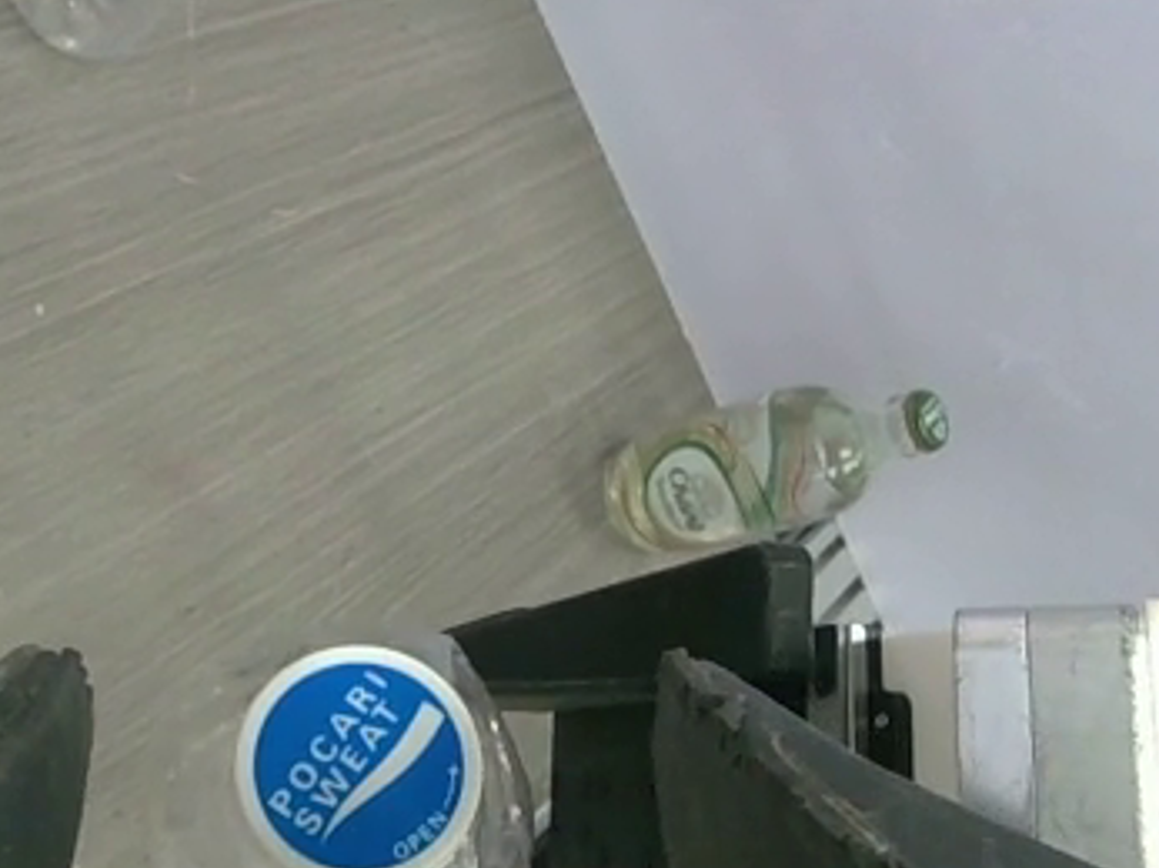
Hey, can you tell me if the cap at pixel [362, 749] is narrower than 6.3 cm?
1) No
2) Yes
2) Yes

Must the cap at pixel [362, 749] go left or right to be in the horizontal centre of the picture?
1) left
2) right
2) right

